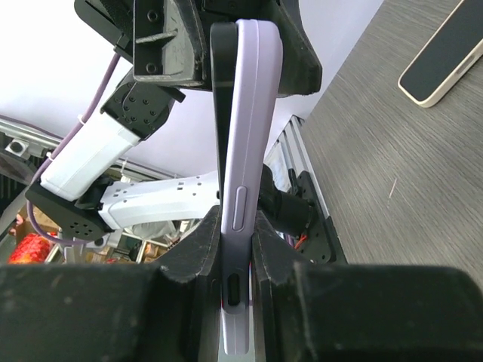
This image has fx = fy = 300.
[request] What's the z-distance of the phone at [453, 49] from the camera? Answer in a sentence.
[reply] Looking through the camera, the phone at [453, 49] is about 304 millimeters away.
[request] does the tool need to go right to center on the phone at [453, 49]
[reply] Yes.
